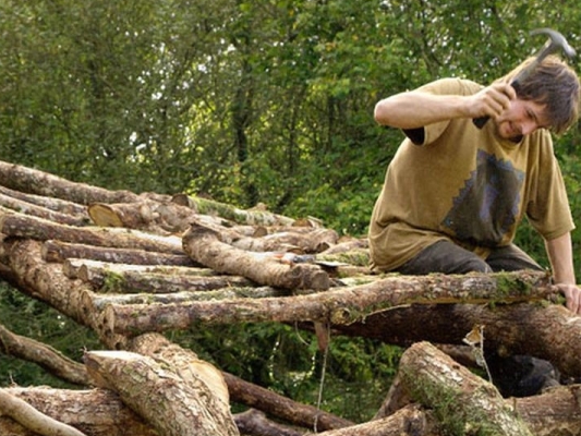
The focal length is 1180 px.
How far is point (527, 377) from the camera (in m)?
5.262
